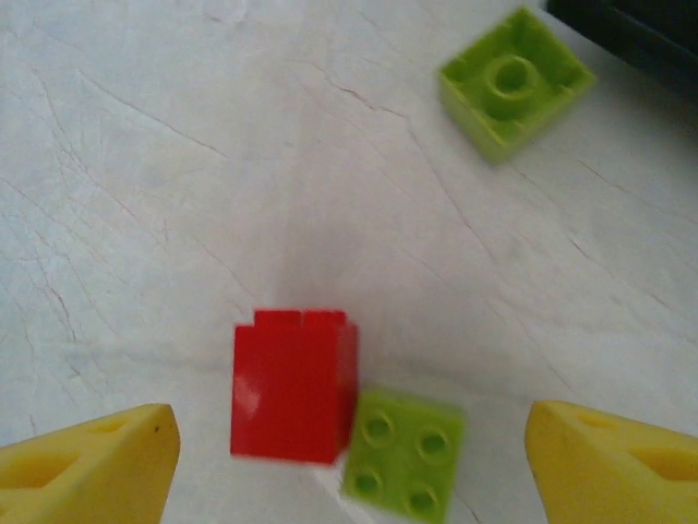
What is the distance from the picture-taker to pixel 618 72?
0.139 metres

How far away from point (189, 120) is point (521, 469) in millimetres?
177

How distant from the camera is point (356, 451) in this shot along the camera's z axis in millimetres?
126

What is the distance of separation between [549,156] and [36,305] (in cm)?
21.2

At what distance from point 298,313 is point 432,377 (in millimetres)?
50

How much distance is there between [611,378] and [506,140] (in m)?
0.079

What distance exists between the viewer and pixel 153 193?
176 mm

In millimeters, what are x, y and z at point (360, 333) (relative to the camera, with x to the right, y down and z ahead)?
(6, 24, 149)

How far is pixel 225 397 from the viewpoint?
159 mm

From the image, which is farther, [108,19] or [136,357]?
[108,19]

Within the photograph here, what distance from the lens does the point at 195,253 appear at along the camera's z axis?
168 millimetres

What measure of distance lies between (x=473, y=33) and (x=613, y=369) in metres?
0.122

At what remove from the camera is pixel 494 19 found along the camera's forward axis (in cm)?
15.0

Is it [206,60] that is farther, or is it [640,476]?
[206,60]

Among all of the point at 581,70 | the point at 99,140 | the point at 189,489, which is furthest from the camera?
the point at 99,140

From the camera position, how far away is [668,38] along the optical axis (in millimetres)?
106

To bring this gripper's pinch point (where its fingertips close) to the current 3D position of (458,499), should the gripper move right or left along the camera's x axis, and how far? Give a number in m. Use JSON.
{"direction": "right", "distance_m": 0.035}

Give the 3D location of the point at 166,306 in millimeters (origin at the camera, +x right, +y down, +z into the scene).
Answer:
(-70, 17, 169)

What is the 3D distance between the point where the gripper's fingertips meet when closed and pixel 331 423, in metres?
0.027

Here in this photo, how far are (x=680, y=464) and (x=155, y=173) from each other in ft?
0.605

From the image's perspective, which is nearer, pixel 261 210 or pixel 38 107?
pixel 261 210

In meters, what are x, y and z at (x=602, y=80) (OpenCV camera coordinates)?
(0.085, -0.060, 0.140)

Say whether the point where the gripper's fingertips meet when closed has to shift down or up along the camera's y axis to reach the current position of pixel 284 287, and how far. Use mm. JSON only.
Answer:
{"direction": "up", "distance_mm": 26}

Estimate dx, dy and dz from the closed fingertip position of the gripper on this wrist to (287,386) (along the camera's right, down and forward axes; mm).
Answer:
(-18, 0, 29)

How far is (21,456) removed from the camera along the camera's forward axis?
69 millimetres

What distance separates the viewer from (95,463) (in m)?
0.066

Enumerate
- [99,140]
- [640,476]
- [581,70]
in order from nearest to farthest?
[640,476], [581,70], [99,140]
